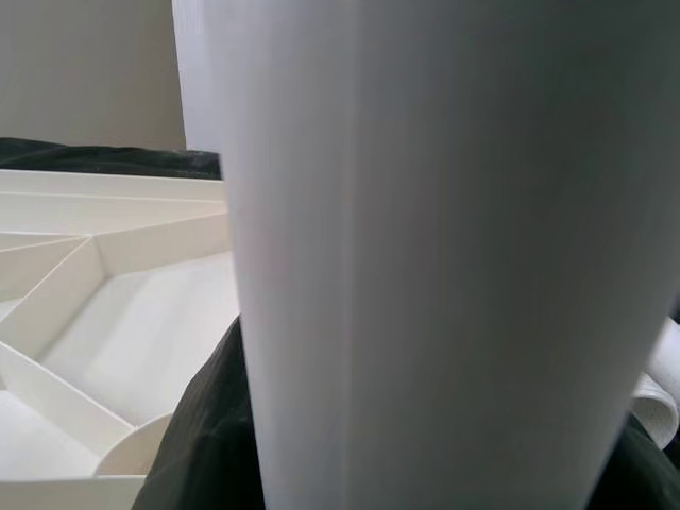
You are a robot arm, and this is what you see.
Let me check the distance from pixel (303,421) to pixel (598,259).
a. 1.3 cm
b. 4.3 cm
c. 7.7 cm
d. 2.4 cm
b.
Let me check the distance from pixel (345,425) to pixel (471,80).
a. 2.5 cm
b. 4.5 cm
b.
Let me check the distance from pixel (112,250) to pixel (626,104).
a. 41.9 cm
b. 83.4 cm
a.
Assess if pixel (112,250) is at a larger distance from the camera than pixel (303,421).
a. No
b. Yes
b.
